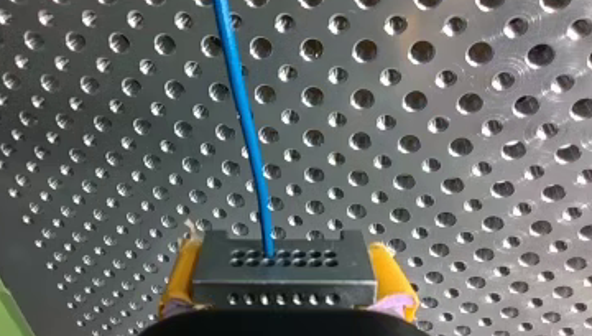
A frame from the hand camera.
Input: Report the depth value at the dark grey connector at x=285, y=272.
Output: 109 millimeters.
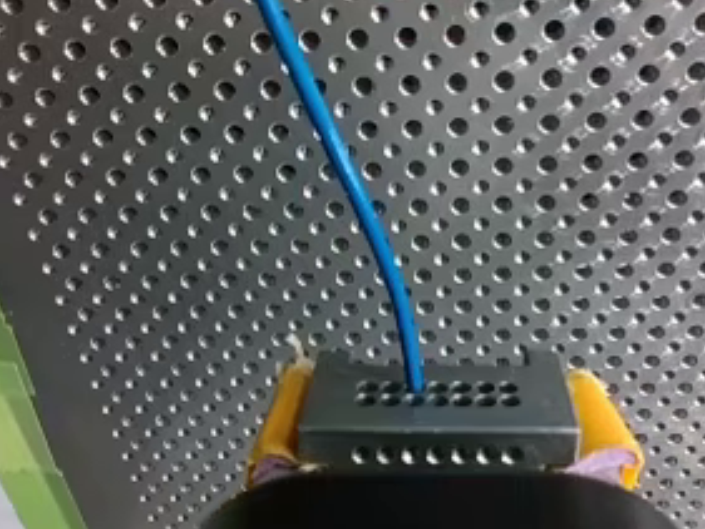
Input: Report the depth value at the point at x=432, y=28.
Output: 311 millimeters.
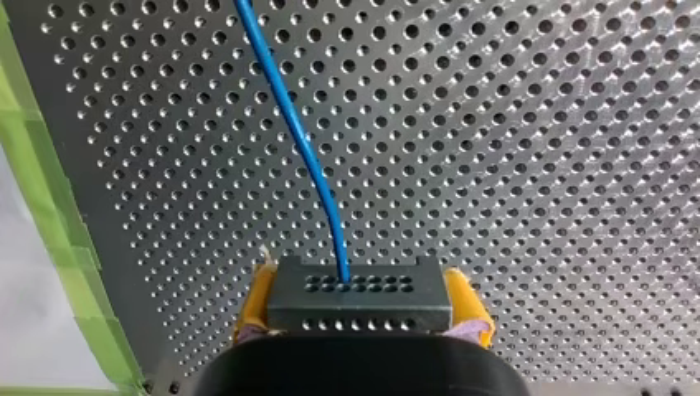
Input: Report the depth value at the point at x=76, y=162.
Output: 377 millimeters.
